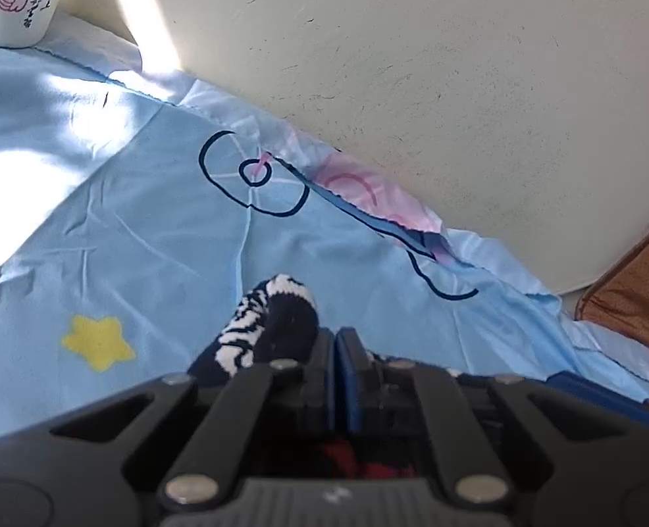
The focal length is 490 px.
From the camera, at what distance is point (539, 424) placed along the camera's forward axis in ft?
0.25

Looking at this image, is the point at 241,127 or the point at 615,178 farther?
the point at 615,178

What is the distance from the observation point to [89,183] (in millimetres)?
228

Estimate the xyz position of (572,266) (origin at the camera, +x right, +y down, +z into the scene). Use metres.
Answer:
(0.275, 0.006, 0.496)

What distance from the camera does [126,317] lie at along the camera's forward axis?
186 millimetres

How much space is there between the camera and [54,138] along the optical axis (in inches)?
9.16

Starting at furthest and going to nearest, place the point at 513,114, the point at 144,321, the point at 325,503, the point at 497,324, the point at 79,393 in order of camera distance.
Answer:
the point at 513,114 > the point at 497,324 > the point at 144,321 > the point at 79,393 > the point at 325,503

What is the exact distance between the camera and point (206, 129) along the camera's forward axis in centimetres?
32.1

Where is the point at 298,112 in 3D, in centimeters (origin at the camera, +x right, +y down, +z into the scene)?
(-2.2, -12.8, 40.3)

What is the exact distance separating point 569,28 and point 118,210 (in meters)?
0.38

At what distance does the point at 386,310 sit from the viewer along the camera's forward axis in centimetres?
29.7

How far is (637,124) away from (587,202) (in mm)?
98

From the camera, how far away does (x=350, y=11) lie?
0.35 metres

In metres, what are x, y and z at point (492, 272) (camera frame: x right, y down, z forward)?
(0.149, 0.010, 0.419)

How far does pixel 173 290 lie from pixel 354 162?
23.5cm

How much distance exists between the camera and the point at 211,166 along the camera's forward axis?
1.001ft

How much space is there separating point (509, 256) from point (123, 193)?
1.083 feet

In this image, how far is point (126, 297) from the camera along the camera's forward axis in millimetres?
193

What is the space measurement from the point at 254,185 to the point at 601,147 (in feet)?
1.10

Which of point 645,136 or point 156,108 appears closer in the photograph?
point 156,108

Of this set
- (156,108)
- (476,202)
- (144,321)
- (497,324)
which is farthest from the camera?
(476,202)

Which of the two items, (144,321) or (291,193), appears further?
(291,193)

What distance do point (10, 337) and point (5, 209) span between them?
6.5 centimetres
